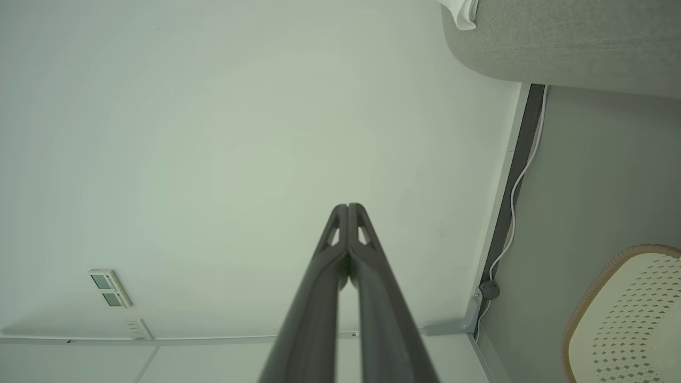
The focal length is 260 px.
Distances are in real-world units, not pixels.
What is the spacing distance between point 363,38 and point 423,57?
4.97 inches

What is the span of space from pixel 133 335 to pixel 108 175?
60.0 centimetres

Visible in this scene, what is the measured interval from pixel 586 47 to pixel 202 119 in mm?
592

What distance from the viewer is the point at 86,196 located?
0.61 meters

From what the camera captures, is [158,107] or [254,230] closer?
[158,107]

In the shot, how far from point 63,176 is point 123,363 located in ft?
1.99

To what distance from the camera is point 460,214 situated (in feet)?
2.32

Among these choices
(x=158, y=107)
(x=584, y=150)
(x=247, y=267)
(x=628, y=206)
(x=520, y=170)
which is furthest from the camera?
(x=247, y=267)

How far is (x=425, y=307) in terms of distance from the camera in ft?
2.87

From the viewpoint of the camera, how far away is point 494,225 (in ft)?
2.30

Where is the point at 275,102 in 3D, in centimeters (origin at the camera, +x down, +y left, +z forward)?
(-18.1, 13.4, 54.2)

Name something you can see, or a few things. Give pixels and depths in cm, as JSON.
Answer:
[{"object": "basket", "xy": [628, 319], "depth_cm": 34.4}, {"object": "seat", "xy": [564, 42], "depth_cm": 17.3}]

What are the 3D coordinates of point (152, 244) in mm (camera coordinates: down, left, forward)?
(146, 503, 691)

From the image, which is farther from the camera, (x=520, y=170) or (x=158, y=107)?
(x=520, y=170)

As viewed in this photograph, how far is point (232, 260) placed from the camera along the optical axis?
0.73m

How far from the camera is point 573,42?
166 mm

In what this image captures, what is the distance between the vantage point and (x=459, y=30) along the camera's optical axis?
30.1cm

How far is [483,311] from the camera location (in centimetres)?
81.3
